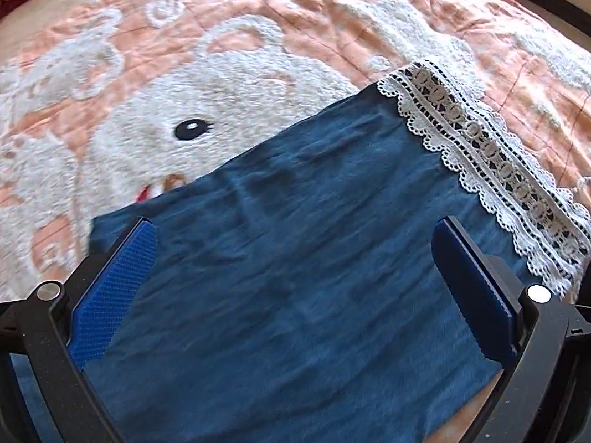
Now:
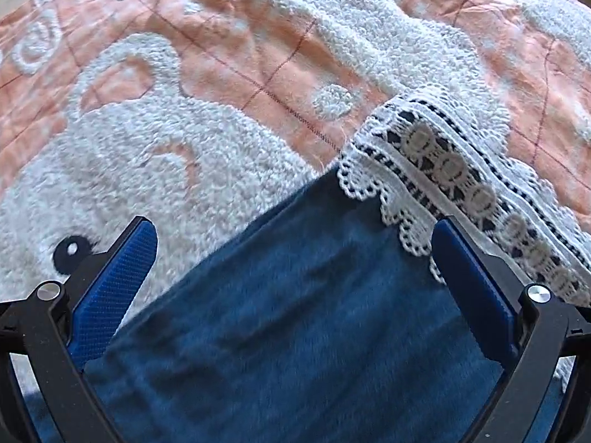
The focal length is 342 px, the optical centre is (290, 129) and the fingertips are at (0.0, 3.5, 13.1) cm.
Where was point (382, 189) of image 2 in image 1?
[399, 94]
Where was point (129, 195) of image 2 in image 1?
[244, 97]
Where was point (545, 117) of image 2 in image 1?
[511, 93]
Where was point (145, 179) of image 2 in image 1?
[257, 90]
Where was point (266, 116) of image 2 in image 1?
[338, 66]
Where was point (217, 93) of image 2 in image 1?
[308, 53]
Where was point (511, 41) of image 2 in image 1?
[497, 50]
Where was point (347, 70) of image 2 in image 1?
[388, 50]
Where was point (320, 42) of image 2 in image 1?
[374, 33]
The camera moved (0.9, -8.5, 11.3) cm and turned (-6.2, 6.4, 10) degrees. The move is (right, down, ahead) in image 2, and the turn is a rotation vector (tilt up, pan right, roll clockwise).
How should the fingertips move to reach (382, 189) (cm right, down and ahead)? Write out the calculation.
Match in image 1: (399, 94)
Lens distortion: small
Corrected for the turn = (399, 94) rotated by (6.2, -6.4, -10) degrees = (349, 43)
Disparity in y = 43 − 189 = -146 px
Pixels from centre = 43 − 129 = -86 px
Depth = (focal length × move down − pixels from centre × move ahead) / disparity = (342 × (-8.5) − (-86) × 11.3) / (-146) = (-2907 − (-971.8)) / (-146) = -1935.2 / (-146) = 13.3 cm
Right of the camera = (x − centre x) × depth / focal length = (382 − 290) × 13.3 / 342 = 3.6 cm
Down from the camera = (y − centre y) × depth / focal length = (189 − 129) × 13.3 / 342 = 2.3 cm
From the fingertips = (right, down, depth) − fingertips = (3.6, 2.3, 13.3) − (0.0, 3.5, 13.1) = (3.6, -1.2, 0.2) cm
Is that point where the fingertips would close? maybe
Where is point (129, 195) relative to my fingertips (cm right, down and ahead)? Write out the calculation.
Match in image 1: (244, 97)
Lens distortion: large, but it has little effect on this depth
Corrected for the turn = (244, 97) rotated by (6.2, -6.4, -10) degrees = (195, 70)
Disparity in y = 70 − 195 = -125 px
Pixels from centre = 70 − 129 = -59 px
Depth = (focal length × move down − pixels from centre × move ahead) / disparity = (342 × (-8.5) − (-59) × 11.3) / (-125) = (-2907 − (-666.7)) / (-125) = -2240.3 / (-125) = 17.9 cm
Right of the camera ≈ -9.3 cm
Down from the camera ≈ 3.8 cm
From the fingertips = (right, down, depth) − fingertips = (-9.3, 3.8, 17.9) − (0.0, 3.5, 13.1) = (-9.3, 0.3, 4.8) cm
Is that point where the fingertips would close? no
